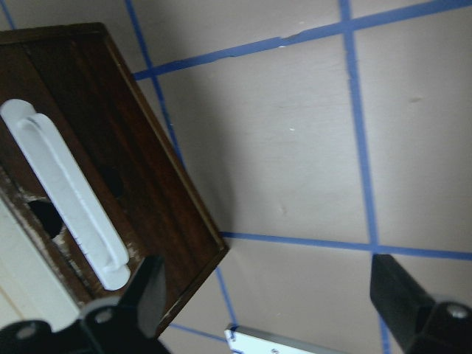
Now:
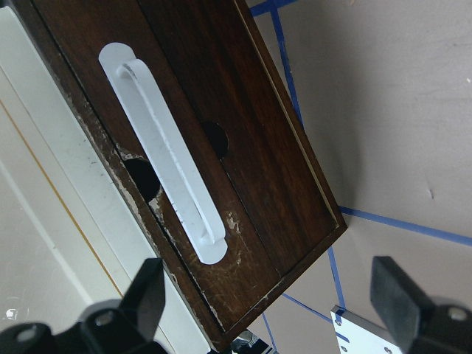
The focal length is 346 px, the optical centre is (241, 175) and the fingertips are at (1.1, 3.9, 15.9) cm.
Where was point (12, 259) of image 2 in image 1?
out of view
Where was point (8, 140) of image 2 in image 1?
out of view
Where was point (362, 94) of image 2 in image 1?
[227, 140]
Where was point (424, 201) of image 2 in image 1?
[280, 217]
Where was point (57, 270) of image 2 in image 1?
out of view
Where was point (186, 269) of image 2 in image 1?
[93, 297]
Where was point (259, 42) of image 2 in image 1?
[142, 100]
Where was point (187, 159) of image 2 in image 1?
[91, 196]
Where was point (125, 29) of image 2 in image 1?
[24, 88]
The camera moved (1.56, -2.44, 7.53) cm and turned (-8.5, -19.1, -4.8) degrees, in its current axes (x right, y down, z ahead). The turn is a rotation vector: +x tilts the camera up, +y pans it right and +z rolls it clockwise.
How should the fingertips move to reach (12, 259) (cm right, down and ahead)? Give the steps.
Match in image 1: out of view, so can't triangulate
Depth by eye ~ 23.9 cm
Right of the camera ~ -16.0 cm
Down from the camera ~ 5.8 cm
Offset = (right, down, depth) - fingertips = (-16.0, 5.8, 23.9) - (1.1, 3.9, 15.9) = (-17.1, 1.9, 8.0) cm
Would closing now pinch that exact spot? no
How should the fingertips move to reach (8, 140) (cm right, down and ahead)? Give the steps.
Match in image 1: out of view, so can't triangulate
Depth by eye ~ 24.3 cm
Right of the camera = (x - centre x) * depth / focal length = (8 - 241) * 24.3 / 346 = -16.4 cm
Down from the camera = (y - centre y) * depth / focal length = (140 - 175) * 24.3 / 346 = -2.5 cm
Offset = (right, down, depth) - fingertips = (-16.4, -2.5, 24.3) - (1.1, 3.9, 15.9) = (-17.5, -6.4, 8.4) cm
Would closing now pinch that exact spot? no
